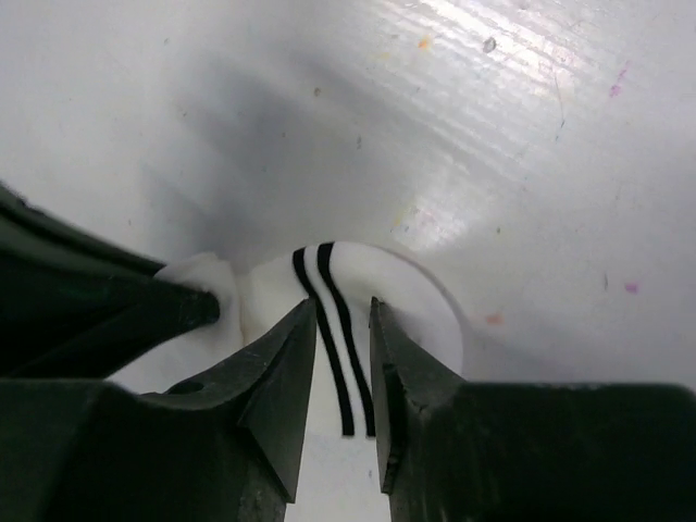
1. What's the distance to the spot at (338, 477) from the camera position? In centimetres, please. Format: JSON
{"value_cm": 19.4}
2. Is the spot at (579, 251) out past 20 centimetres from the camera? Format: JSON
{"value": false}
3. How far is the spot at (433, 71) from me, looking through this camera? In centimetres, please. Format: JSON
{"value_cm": 13.2}
